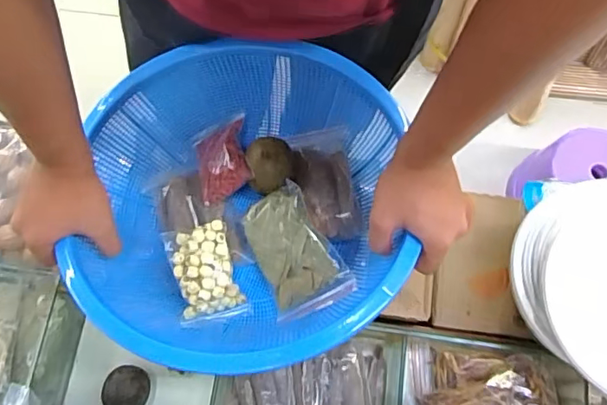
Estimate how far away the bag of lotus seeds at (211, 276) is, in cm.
56.9
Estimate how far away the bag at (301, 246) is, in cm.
56.5
